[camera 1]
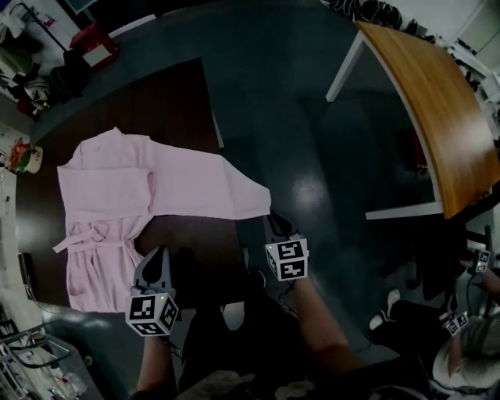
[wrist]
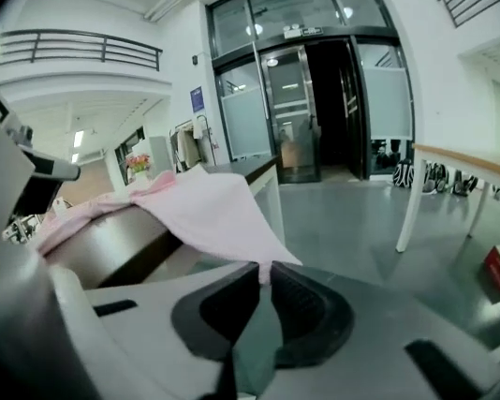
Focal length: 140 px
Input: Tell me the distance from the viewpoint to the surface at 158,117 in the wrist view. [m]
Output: It's 2.87 m away.
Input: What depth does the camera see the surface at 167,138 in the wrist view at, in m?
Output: Roughly 3.00 m.
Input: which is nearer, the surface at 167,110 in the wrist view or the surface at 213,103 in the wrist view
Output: The surface at 213,103 in the wrist view is the nearer one.
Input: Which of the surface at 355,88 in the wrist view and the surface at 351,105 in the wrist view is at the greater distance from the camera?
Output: The surface at 351,105 in the wrist view is the farther one.
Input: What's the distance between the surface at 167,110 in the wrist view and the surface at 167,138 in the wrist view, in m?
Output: About 0.65 m apart.
